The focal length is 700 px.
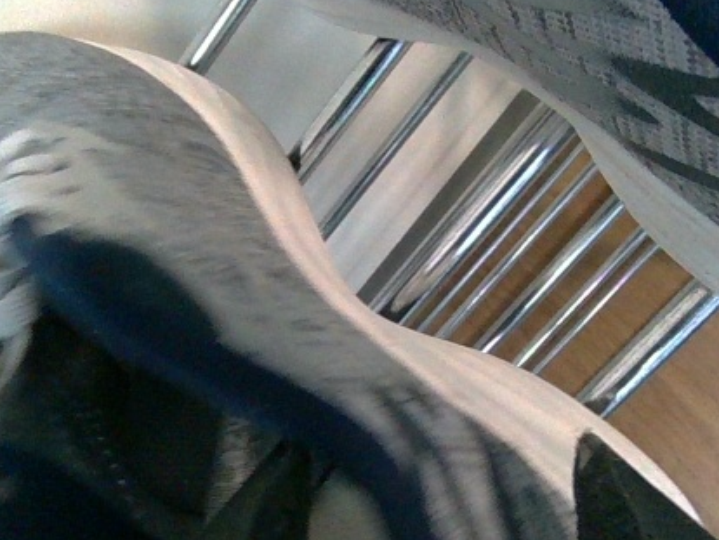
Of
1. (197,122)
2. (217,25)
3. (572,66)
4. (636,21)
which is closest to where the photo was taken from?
(636,21)

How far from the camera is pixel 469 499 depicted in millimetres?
89

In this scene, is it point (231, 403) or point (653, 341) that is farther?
point (653, 341)

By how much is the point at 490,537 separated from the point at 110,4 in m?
0.223

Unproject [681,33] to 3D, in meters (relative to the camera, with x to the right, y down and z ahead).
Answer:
(0.039, -0.029, 0.084)

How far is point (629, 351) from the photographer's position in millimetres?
169

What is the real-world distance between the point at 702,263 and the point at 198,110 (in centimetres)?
10.8

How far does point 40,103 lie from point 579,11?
0.394 ft

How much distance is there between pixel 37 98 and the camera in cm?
16.3

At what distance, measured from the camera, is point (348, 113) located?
20.5 cm

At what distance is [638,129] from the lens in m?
0.111

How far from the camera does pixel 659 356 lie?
0.542 ft

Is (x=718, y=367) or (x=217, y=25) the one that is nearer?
(x=217, y=25)

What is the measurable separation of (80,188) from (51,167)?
0.012 metres

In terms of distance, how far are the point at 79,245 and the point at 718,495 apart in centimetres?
64.0

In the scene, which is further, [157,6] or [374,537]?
[157,6]

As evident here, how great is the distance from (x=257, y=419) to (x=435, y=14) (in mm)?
91

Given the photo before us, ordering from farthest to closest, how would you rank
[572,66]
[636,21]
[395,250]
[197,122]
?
[395,250]
[197,122]
[572,66]
[636,21]

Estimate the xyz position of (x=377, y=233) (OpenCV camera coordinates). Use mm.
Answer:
(15, -30, 574)

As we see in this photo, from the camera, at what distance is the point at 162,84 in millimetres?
146

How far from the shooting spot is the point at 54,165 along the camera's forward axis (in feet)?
0.448

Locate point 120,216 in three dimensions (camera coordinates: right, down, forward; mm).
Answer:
(-42, -9, 124)

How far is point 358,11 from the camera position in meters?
0.181
